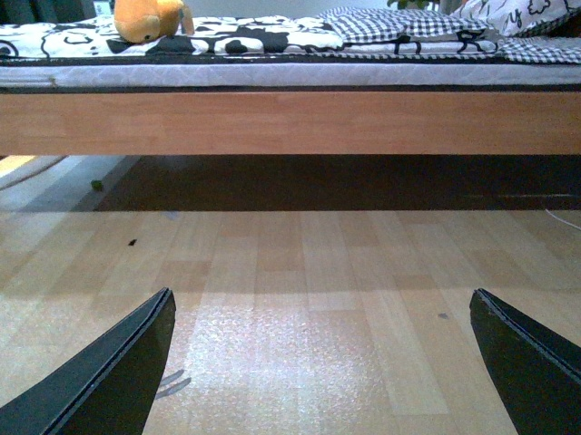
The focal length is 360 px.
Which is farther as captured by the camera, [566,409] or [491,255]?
[491,255]

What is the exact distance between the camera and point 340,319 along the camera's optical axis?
836 millimetres

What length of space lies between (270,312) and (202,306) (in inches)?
6.43

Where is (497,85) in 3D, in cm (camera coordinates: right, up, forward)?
(53.7, 35.4, 92.9)

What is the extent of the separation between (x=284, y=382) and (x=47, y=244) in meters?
0.85

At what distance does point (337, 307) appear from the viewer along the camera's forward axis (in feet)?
2.84

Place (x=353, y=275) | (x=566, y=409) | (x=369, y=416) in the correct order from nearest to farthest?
(x=566, y=409), (x=369, y=416), (x=353, y=275)

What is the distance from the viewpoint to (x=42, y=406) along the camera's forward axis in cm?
6.3

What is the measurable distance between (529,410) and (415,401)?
65.8 cm

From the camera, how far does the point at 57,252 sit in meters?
1.04

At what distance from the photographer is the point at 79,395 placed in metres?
0.07

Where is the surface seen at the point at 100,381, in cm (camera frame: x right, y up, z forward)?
(-3.7, -3.1, 6.9)

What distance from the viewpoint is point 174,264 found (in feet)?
3.28

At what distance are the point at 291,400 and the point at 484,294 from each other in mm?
641

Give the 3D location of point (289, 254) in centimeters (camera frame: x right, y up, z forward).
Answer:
(-0.5, -9.3, 103.4)

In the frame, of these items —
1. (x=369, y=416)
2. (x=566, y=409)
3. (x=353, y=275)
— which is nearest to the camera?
(x=566, y=409)

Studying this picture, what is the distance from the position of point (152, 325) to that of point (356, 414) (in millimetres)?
647

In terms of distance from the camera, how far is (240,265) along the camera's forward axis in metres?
0.99

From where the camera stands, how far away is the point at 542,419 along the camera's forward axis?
7.8 centimetres

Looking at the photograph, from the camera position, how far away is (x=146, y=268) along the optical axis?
0.98 metres

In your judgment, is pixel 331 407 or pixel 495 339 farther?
pixel 331 407

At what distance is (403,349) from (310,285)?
27.4cm

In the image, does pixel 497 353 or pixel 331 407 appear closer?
pixel 497 353
